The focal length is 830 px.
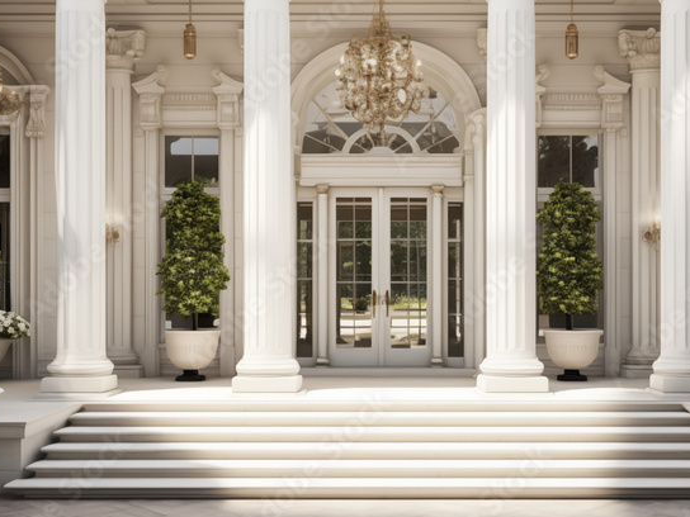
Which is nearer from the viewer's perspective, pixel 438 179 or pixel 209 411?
pixel 209 411

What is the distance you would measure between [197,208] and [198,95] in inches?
64.7

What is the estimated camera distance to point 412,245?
36.1 ft

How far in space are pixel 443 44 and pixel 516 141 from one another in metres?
3.22

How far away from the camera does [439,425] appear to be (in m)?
7.38

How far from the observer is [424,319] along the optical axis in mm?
10983

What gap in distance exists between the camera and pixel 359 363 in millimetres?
10949

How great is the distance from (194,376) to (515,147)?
4.75 metres

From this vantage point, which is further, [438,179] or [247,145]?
[438,179]

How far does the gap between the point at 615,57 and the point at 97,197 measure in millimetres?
6657

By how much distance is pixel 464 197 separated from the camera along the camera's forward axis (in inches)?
426

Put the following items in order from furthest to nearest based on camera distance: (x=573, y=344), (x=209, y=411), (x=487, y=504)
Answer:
(x=573, y=344), (x=209, y=411), (x=487, y=504)

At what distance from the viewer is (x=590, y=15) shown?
10.4 metres

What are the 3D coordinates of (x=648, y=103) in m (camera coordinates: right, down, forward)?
(3.85, -1.97, 10.35)

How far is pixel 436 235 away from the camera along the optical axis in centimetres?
1092

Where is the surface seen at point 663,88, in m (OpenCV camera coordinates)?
(3.10, -1.66, 7.93)

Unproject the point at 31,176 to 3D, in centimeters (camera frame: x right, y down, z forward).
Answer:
(-394, -103, 1059)

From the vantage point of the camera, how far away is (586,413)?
745cm

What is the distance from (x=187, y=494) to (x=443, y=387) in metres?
3.09

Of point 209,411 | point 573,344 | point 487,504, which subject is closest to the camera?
point 487,504

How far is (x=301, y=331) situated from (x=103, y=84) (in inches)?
168

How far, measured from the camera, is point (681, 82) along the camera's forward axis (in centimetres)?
779

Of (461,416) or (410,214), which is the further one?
(410,214)
